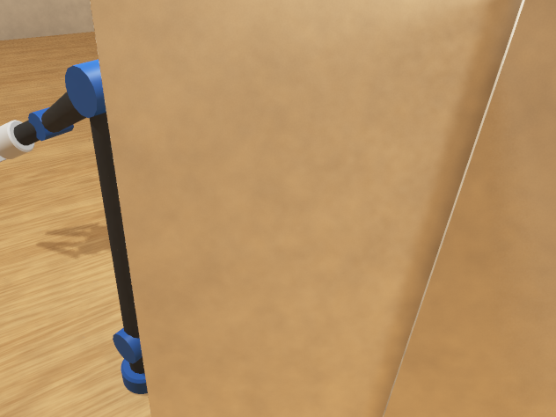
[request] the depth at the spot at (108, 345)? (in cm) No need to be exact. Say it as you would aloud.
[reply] Seventy-eight centimetres.
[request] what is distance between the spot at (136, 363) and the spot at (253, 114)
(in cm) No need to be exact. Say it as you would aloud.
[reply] Fifty-two centimetres.
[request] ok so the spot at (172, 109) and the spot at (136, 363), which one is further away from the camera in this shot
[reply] The spot at (136, 363).
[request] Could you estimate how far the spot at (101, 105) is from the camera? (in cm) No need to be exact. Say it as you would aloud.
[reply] Forty-four centimetres.
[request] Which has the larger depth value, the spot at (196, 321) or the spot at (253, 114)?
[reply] The spot at (196, 321).
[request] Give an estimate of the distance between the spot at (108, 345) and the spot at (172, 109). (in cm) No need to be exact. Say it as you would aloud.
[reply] Sixty-one centimetres.
